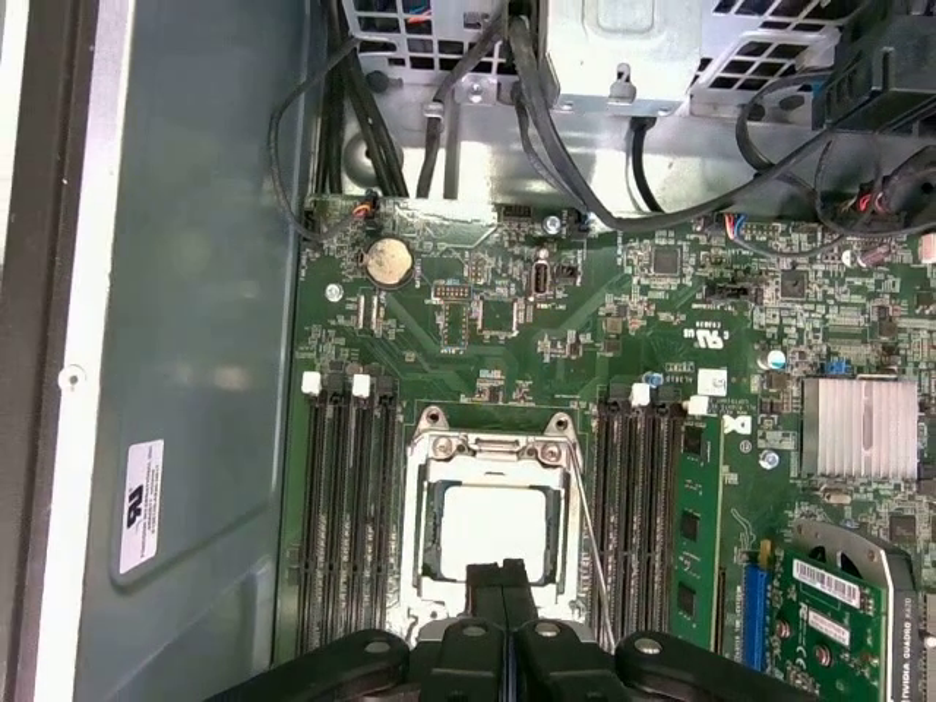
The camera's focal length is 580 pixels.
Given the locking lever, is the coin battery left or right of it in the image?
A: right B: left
B: left
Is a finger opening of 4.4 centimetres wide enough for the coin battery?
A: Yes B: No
A: Yes
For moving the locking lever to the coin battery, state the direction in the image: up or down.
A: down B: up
B: up
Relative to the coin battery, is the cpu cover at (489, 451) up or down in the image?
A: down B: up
A: down
